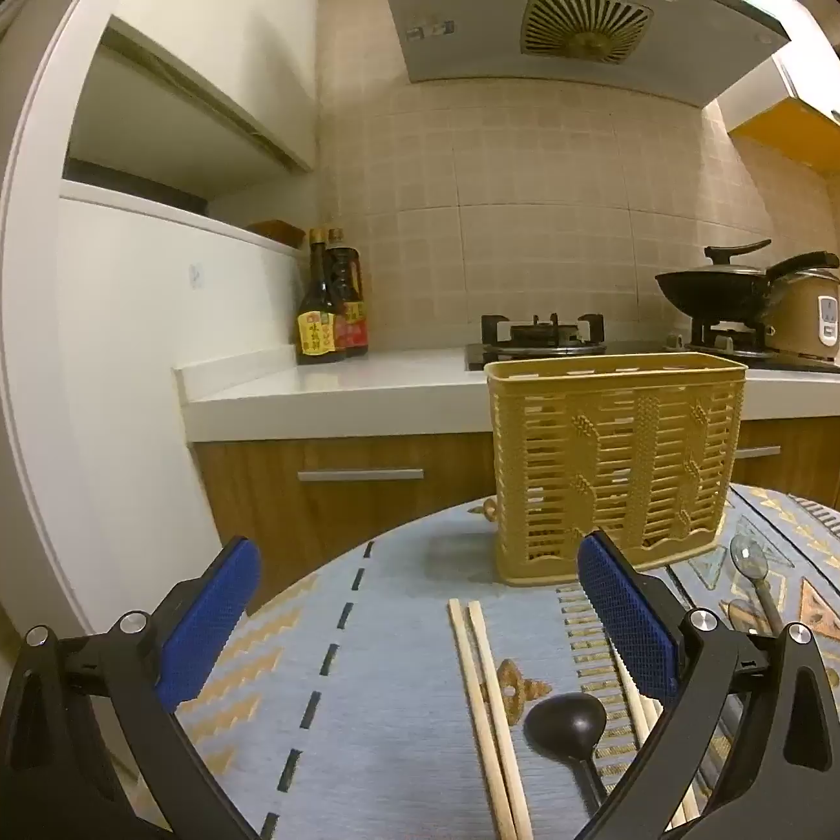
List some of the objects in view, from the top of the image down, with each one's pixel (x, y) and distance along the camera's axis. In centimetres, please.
- soy sauce bottle: [345, 271]; 81.4 cm
- black wok: [720, 291]; 54.5 cm
- soy sauce bottle: [320, 334]; 72.7 cm
- gas stove: [503, 339]; 69.8 cm
- yellow plastic basket: [640, 450]; 22.2 cm
- wooden chopstick: [641, 709]; 14.0 cm
- wooden chopstick: [652, 709]; 13.8 cm
- black spoon: [567, 727]; 14.4 cm

